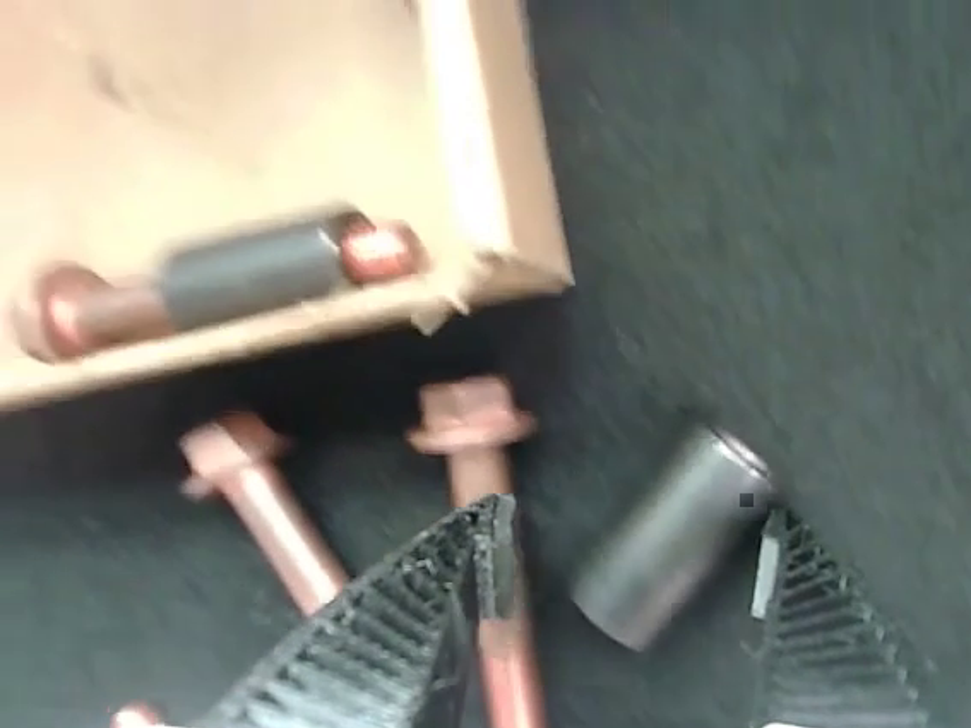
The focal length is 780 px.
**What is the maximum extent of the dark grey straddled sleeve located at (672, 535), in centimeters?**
3.8 cm.

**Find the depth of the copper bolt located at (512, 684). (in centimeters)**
13.1 cm.

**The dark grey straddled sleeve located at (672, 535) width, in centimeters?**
1.6 cm.

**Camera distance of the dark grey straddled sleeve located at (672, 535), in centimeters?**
12.4 cm.

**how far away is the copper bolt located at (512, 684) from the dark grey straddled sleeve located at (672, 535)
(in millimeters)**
37 mm.

